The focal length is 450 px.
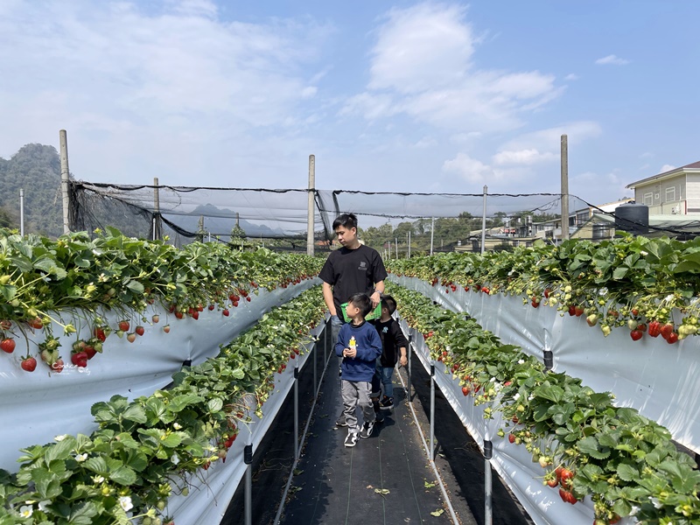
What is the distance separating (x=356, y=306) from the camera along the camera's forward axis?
13.6ft

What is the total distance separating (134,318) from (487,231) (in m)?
12.5

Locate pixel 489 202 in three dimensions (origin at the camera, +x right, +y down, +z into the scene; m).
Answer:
(3.24, -1.39, 10.48)

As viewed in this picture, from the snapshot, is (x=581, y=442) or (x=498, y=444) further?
(x=498, y=444)

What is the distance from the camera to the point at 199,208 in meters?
10.1

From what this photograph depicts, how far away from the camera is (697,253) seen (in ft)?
6.34

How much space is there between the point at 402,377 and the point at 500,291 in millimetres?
3666

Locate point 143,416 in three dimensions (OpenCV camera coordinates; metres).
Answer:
(-0.81, 0.60, 1.77)

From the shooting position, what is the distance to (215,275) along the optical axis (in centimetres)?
336

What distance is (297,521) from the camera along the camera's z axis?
3262 millimetres

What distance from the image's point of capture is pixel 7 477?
1511 millimetres

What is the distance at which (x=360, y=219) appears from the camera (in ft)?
40.0

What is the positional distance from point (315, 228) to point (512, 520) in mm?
10431

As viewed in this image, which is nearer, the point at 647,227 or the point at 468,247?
the point at 647,227

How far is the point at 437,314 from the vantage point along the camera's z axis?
5.18 meters

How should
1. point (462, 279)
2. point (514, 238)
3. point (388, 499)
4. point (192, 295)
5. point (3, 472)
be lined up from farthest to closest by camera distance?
point (514, 238) > point (462, 279) > point (388, 499) > point (192, 295) > point (3, 472)

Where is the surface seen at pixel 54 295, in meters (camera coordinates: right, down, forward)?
(-1.22, 0.14, 1.87)

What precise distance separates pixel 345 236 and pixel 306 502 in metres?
2.35

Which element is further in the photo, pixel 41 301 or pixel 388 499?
pixel 388 499

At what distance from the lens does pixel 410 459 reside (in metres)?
4.30

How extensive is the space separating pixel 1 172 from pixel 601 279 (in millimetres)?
41198

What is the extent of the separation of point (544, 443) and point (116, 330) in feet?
6.89

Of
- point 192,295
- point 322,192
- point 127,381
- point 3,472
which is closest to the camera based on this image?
point 3,472
